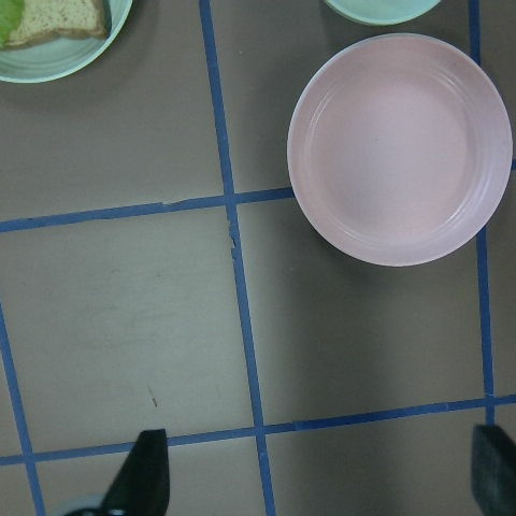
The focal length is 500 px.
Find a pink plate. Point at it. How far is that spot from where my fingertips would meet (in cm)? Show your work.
Where the fingertips would meet: at (316, 438), depth ≈ 16.0 cm
Pink plate: at (400, 140), depth ≈ 46.7 cm
Ahead = object depth − fingertip depth = 46.7 − 16.0 = 30.7 cm
Right of the fingertips ≈ 10.2 cm
Down from the fingertips ≈ -17.0 cm
Straight-line distance = √(ahead² + right² + down²) = √(30.7² + 10.2² + (-17.0)²) = 36.5 cm
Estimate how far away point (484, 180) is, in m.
0.461
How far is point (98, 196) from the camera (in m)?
0.472
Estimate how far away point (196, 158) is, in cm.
47.0
